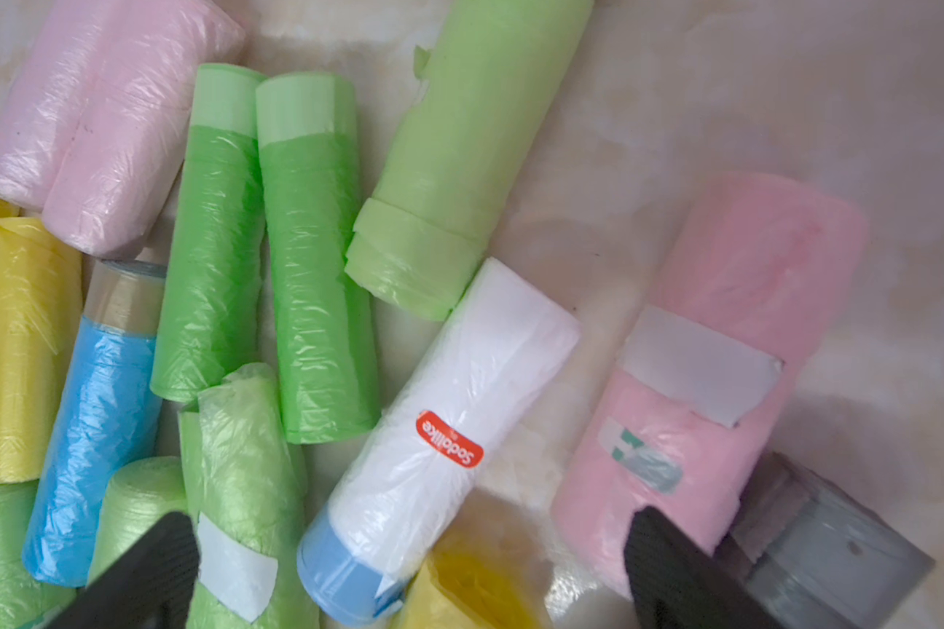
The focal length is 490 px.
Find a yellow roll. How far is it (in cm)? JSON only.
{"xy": [459, 624], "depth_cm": 17.6}
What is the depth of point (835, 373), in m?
0.18
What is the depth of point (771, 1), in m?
0.20
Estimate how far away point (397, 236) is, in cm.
18.5
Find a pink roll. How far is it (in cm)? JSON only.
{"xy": [716, 351], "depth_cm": 15.0}
